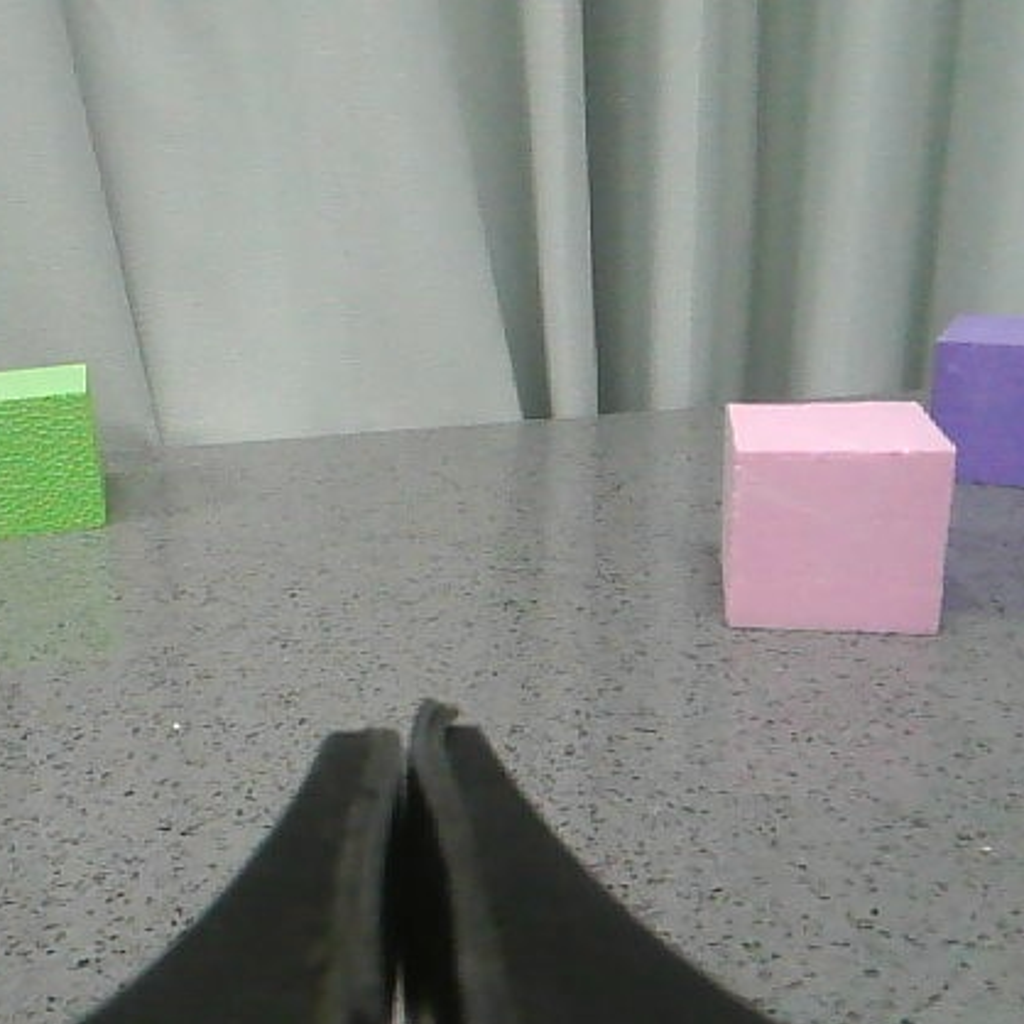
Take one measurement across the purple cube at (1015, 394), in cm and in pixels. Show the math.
Real size: about 7.1 cm
Opposite edges: (1007, 483), (1023, 318)
Size in the image = sqrt((1023 - 1007)^2 + (483 - 318)^2) = 166 px
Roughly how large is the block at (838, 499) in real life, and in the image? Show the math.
Real size: about 7.7 cm
Opposite edges: (833, 628), (842, 402)
Size in the image = sqrt((842 - 833)^2 + (628 - 402)^2) = 226 px
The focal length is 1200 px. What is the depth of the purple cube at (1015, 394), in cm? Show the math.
Depth = focal length * real size / size in the image = 1200 * 7.1 / 166 = 51.3 cm
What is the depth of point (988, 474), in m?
0.502
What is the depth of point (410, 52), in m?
0.587
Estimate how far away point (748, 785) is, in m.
0.300
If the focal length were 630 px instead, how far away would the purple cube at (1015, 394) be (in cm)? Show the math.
Depth = focal length * real size / size in the image = 630 * 7.1 / 166 = 26.9 cm
